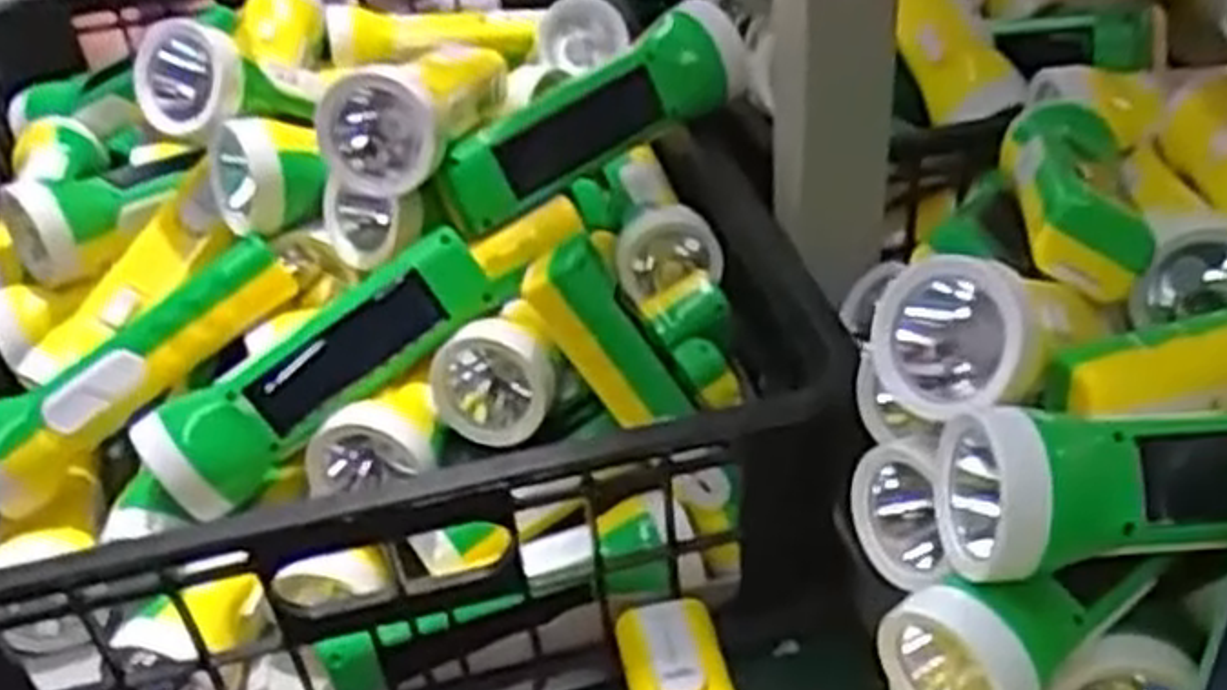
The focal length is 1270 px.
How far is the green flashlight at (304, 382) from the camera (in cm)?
57.0
